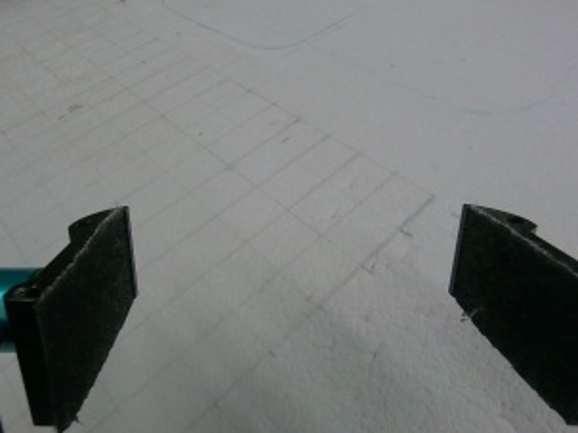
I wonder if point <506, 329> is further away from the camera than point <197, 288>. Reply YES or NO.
NO

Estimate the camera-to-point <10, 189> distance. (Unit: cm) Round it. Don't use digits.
Nineteen centimetres

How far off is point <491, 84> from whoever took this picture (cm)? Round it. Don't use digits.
Twenty-three centimetres

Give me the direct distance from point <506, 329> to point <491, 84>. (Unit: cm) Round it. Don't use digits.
Eighteen centimetres

